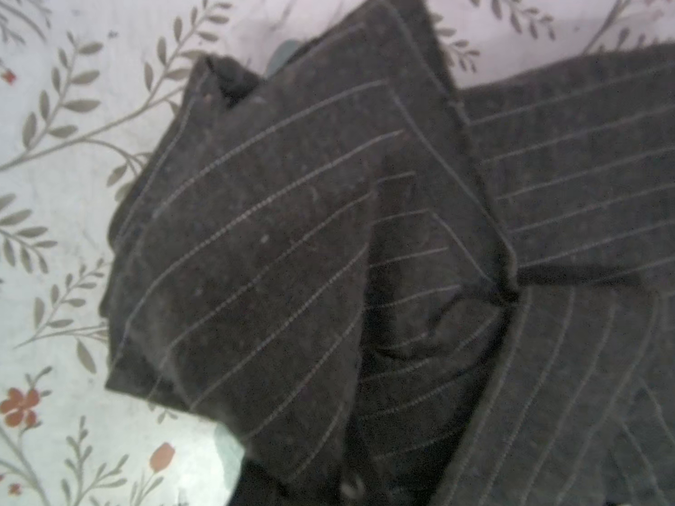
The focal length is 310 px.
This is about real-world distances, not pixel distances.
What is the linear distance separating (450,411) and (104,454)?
0.12m

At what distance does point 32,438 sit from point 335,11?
16.7 centimetres

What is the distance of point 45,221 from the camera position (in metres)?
0.09

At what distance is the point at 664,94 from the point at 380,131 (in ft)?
0.33

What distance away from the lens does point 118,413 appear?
97mm

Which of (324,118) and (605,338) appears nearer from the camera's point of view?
(324,118)

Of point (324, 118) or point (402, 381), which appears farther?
point (402, 381)

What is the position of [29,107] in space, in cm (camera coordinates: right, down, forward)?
(-9.8, -4.3, 8.6)

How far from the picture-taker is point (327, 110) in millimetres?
73

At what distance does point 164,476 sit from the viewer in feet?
0.33

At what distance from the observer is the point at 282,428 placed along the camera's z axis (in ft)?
0.23

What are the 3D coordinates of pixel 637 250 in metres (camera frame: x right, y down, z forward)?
(0.094, -0.001, 0.106)

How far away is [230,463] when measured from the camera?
0.342 feet

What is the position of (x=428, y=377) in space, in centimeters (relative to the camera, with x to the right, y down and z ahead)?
(2.8, 3.6, 9.8)

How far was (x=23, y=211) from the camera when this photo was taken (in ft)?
0.29

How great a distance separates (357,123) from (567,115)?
72 mm

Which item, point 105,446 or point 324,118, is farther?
point 105,446

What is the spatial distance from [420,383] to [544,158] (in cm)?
7.6

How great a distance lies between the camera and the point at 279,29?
99 mm

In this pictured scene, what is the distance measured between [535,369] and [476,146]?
0.06 m

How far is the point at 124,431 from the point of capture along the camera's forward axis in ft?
0.32
